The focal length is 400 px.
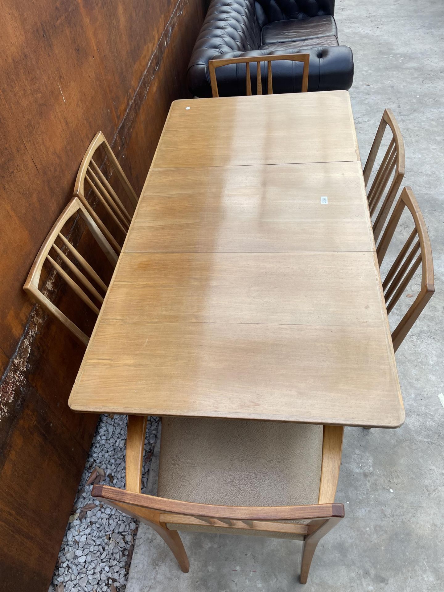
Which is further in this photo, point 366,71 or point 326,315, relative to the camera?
point 366,71

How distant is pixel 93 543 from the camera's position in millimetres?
1523

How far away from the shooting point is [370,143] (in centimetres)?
304

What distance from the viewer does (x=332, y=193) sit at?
58.5 inches

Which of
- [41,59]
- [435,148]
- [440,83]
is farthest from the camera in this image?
[440,83]

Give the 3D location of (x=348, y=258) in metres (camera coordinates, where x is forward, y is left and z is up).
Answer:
(1.29, -0.41, 0.12)

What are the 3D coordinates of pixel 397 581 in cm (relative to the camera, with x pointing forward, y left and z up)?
(136, -60, -97)

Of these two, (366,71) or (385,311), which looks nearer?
(385,311)

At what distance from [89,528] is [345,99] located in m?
2.16

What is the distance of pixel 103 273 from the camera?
75.6 inches

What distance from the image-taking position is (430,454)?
1.63 m

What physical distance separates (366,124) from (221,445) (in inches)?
116

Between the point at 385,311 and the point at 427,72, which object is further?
the point at 427,72

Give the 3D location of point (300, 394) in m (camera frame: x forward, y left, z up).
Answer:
(1.02, -0.20, -0.25)

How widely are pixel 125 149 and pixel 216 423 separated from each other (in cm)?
155

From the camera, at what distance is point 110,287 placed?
131 centimetres

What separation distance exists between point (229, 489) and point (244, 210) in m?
0.94

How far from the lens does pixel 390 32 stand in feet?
14.2

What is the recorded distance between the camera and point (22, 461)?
1272 millimetres

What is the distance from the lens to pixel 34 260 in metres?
1.31

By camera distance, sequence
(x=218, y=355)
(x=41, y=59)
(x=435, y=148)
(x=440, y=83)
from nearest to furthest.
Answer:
(x=218, y=355) → (x=41, y=59) → (x=435, y=148) → (x=440, y=83)

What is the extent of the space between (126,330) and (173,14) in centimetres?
280

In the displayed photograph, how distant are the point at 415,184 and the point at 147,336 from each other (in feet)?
7.57
